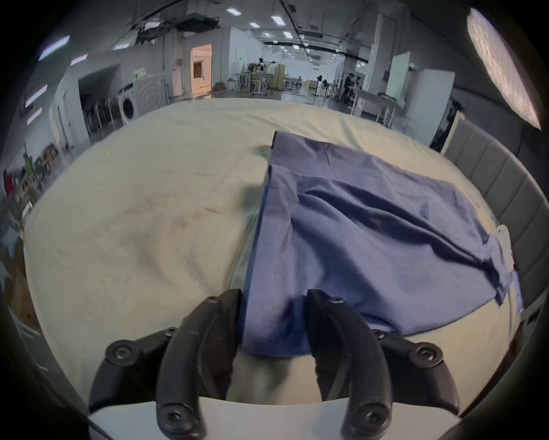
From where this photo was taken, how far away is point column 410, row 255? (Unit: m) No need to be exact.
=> 0.16 m
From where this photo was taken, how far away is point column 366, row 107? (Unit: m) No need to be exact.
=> 3.97 m
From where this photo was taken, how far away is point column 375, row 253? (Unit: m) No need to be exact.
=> 0.16 m
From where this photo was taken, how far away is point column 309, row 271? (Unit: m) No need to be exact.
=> 0.14 m
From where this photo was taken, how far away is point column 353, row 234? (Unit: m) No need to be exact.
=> 0.17 m
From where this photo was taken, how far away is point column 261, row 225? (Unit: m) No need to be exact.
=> 0.15 m
